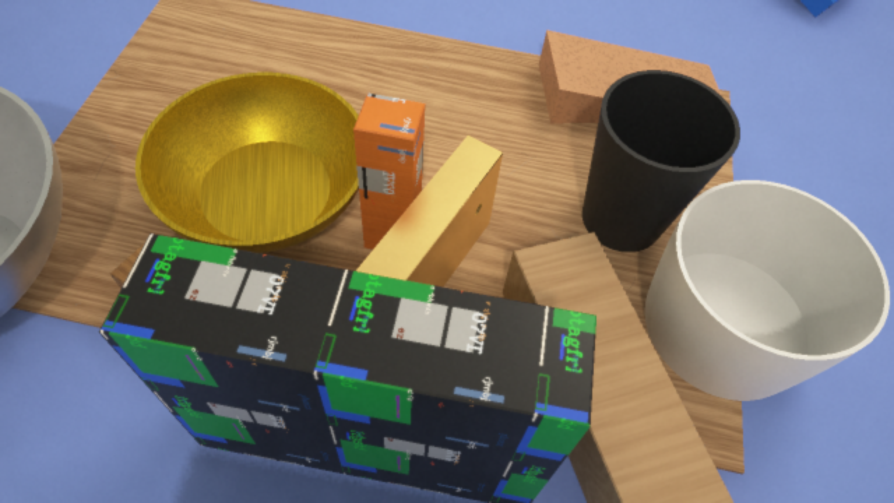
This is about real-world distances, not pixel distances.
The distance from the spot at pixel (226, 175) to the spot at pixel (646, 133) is 28 cm.
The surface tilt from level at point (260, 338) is 0 deg.
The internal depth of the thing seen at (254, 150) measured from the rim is 4 cm.
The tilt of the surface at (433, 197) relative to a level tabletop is 0 deg.
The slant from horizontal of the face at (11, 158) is 56 deg.
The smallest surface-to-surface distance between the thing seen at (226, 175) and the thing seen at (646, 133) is 14 cm.
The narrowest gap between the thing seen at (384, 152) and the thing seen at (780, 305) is 15 cm.
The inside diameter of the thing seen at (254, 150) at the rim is 14 cm.
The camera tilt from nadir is 33 deg.
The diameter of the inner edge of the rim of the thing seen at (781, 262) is 11 cm.
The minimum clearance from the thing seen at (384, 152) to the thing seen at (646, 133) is 10 cm.
